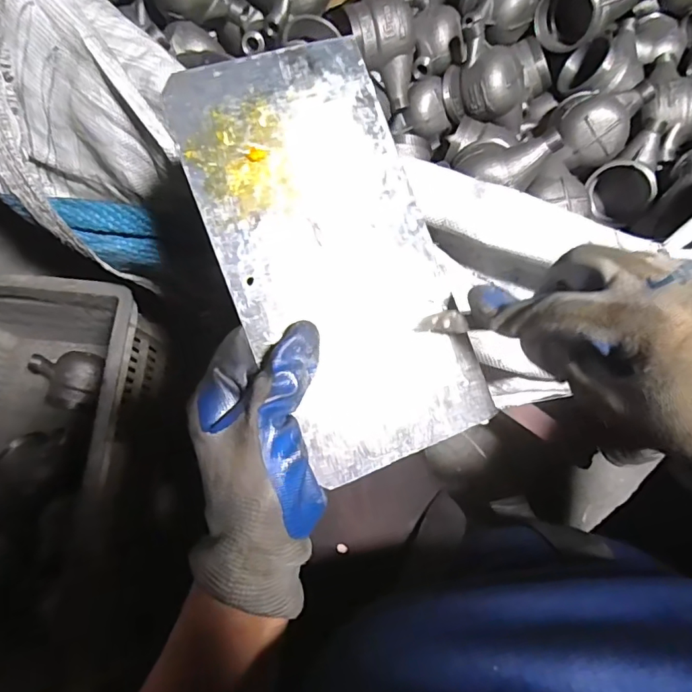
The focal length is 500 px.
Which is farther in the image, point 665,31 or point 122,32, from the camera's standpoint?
point 665,31

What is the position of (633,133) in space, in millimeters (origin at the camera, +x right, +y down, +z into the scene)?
(344, -254, 596)

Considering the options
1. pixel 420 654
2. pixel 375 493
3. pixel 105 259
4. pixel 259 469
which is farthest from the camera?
pixel 105 259

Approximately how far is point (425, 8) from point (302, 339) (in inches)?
22.63

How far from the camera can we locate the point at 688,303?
0.614 ft

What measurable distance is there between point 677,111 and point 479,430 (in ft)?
1.64

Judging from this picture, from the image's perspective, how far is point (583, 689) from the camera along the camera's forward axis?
181mm

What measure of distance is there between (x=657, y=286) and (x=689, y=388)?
4.1cm

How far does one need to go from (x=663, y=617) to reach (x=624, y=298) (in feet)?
0.43

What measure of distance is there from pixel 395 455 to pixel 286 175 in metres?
0.17

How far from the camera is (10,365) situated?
30.31 inches

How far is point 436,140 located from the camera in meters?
0.64

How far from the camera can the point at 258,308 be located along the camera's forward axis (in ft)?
0.87

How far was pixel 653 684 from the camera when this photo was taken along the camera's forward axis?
0.18 meters

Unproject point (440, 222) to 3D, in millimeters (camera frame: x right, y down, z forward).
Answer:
(79, -102, 413)

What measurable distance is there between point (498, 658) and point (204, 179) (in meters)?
0.26

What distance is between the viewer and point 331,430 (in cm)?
26.8

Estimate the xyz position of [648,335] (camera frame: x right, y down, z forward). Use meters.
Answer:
(0.116, -0.004, 0.191)

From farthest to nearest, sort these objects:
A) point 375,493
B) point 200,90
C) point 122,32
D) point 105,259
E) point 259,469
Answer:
point 105,259 > point 122,32 > point 375,493 > point 200,90 > point 259,469

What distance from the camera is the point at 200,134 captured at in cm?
26.5

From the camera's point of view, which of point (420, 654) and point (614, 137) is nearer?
point (420, 654)

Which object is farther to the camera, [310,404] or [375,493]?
[375,493]

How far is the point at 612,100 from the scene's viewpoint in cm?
57.6
